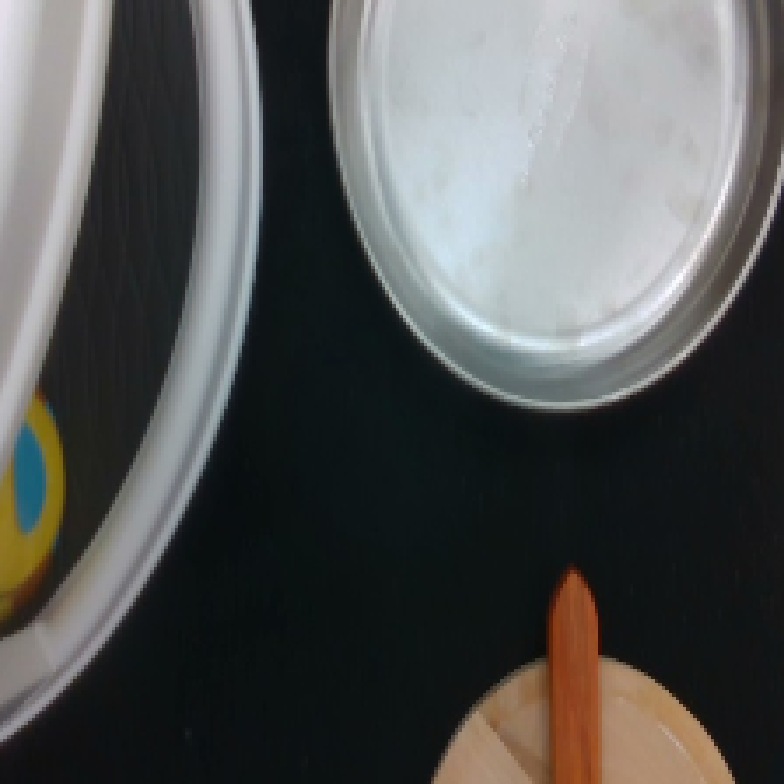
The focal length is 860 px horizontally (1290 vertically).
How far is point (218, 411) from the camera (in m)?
0.30
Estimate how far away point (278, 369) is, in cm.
31.8
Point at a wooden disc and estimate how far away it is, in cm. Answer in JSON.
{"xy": [649, 736], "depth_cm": 31.4}
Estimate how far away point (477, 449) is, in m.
0.32
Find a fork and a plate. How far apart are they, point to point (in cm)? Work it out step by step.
Fork: at (575, 673), depth ≈ 30.8 cm
Plate: at (561, 183), depth ≈ 32.0 cm
Offset in the image plane ≈ 11.9 cm
Depth offset = 32.0 - 30.8 = 1.2 cm
Straight-line distance = √(offset in the image plane² + depth offset²) = √(11.9² + 1.2²) = 12.0 cm
